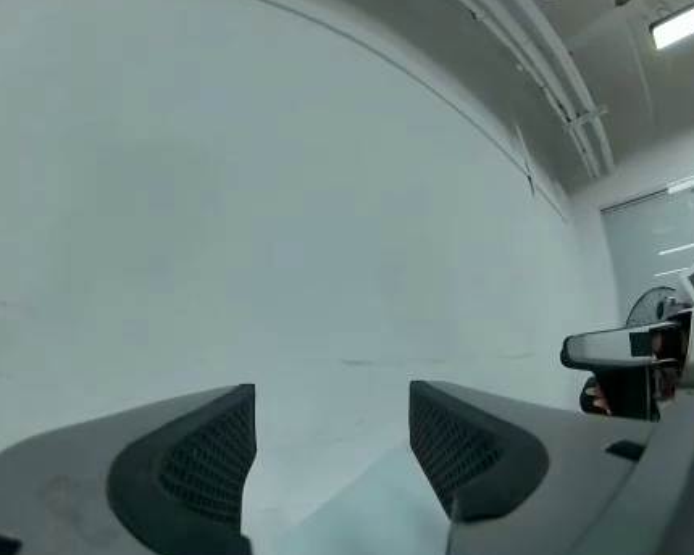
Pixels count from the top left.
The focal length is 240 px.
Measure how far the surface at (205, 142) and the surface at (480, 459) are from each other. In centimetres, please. 56.8
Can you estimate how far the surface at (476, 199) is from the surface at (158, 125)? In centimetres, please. 101.9
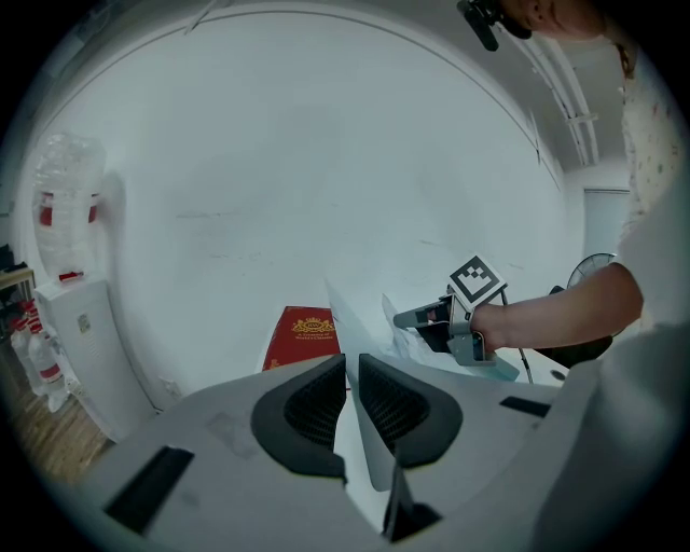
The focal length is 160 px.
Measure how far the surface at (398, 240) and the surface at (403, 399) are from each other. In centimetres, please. 51.0
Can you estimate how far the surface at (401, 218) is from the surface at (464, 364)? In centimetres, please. 45.0
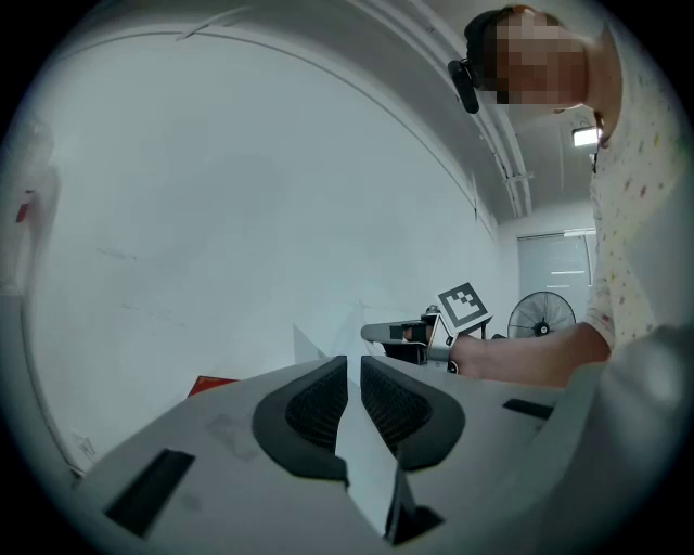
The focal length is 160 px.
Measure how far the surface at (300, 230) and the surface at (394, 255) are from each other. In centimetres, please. 38.7
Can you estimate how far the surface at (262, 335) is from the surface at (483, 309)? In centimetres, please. 47.7
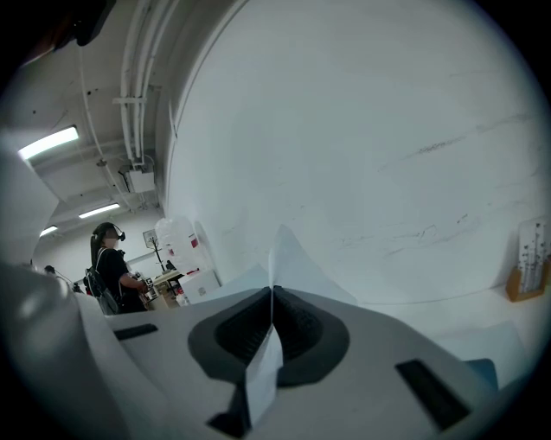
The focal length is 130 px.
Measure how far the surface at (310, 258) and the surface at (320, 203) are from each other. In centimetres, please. 15.2
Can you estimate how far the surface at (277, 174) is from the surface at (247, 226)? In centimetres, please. 24.6
